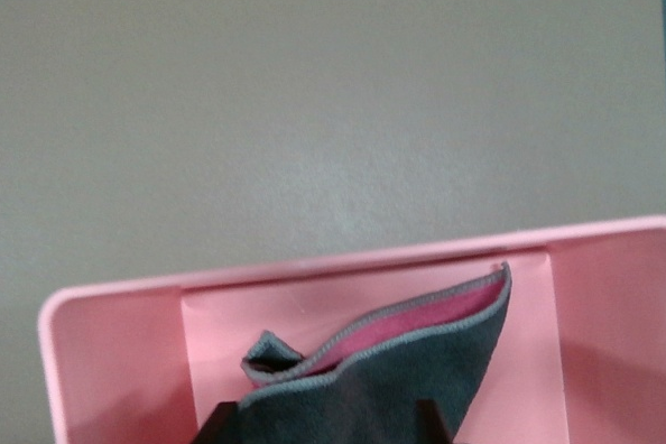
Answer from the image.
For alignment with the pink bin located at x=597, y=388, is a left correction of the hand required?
no
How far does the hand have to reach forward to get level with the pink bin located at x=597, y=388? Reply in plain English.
Around 5.7 cm to go.
